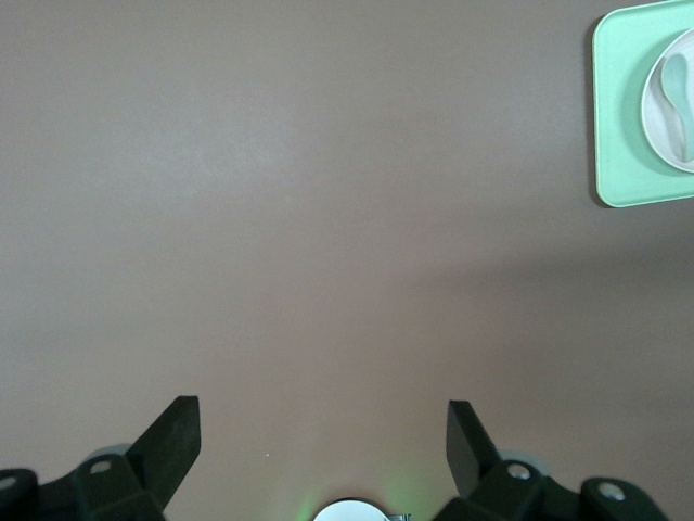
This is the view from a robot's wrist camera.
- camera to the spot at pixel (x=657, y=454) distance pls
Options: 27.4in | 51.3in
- 27.4in
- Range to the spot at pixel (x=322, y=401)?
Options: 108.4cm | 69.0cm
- 69.0cm
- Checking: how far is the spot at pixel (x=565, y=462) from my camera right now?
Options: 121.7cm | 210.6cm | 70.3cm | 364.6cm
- 70.3cm
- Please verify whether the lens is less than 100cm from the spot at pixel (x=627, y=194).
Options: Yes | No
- Yes
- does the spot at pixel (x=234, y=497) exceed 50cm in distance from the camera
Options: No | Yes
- Yes
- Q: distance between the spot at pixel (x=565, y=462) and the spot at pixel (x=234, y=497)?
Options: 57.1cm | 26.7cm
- 57.1cm
